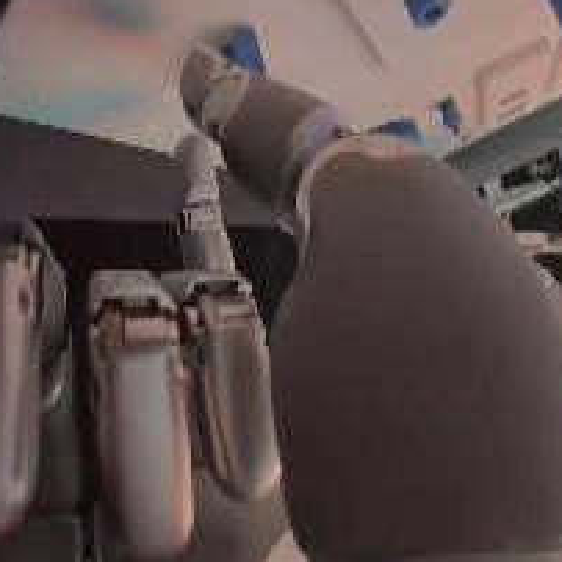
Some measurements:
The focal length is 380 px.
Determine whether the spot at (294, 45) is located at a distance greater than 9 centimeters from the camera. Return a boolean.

True

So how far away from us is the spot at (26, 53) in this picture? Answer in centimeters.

9.5 centimeters

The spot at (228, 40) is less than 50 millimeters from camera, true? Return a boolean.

False

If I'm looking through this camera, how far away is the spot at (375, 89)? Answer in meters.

0.194 meters

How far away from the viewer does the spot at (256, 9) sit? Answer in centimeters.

11.4 centimeters

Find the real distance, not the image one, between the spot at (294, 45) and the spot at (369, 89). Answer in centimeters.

7.0 centimeters

